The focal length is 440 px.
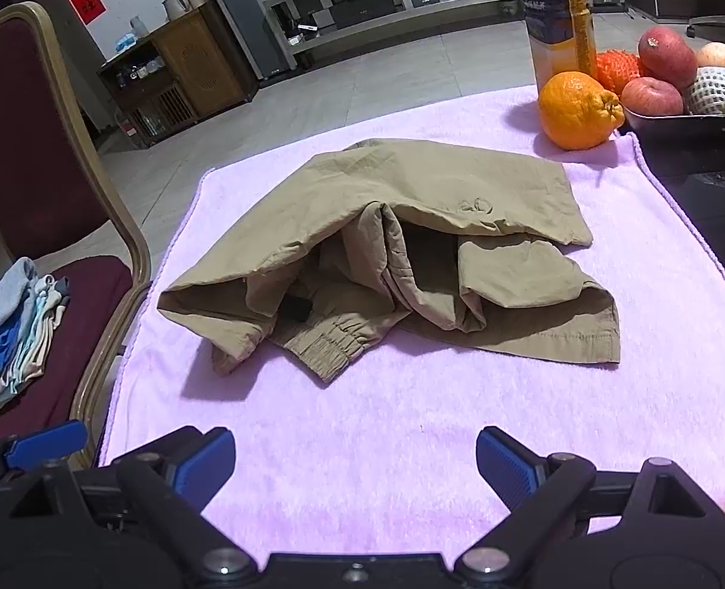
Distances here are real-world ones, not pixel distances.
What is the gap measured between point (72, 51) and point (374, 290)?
3843mm

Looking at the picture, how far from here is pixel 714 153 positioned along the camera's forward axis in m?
0.402

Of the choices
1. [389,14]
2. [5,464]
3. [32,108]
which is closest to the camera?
[5,464]

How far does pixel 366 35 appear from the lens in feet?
7.156

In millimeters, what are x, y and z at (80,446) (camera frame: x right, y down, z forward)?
(-168, 87, 213)

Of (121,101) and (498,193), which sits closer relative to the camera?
(498,193)

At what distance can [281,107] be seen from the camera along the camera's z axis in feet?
6.550

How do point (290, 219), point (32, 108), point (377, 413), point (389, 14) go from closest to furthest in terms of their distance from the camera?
point (377, 413) → point (290, 219) → point (32, 108) → point (389, 14)

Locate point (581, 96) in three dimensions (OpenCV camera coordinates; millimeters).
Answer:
(240, -224, 414)

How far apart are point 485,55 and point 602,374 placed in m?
1.825

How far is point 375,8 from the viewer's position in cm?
199.4

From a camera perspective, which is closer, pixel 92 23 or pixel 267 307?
pixel 267 307

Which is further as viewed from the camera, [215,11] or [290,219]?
[215,11]

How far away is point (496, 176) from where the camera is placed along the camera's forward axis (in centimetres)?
44.5

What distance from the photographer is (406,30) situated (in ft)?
7.138

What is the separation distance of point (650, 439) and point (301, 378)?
0.958 ft

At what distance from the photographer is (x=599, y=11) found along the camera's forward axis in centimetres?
175.6

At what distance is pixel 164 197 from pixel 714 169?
1.937 meters

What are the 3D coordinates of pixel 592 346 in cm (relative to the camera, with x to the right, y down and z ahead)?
(17.6, 3.7, 30.5)

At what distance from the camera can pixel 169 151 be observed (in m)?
2.222

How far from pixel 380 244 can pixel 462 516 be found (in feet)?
0.669

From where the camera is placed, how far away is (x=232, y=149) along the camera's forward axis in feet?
6.075

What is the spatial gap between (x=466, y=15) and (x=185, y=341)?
2.357m
